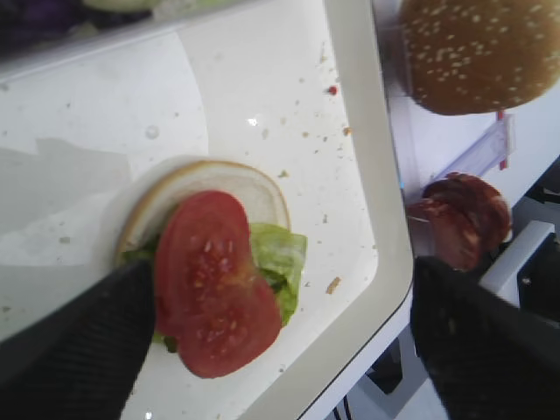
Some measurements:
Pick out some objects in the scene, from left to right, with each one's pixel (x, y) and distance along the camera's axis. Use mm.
- red tomato slice: [222, 314], 186 mm
- white tray: [262, 86], 218 mm
- bottom burger bun: [262, 200], 211 mm
- green lettuce leaf: [279, 254], 211 mm
- dark red meat piece: [457, 241], 277 mm
- brown burger bun: [465, 56], 217 mm
- dark red meat piece: [483, 205], 286 mm

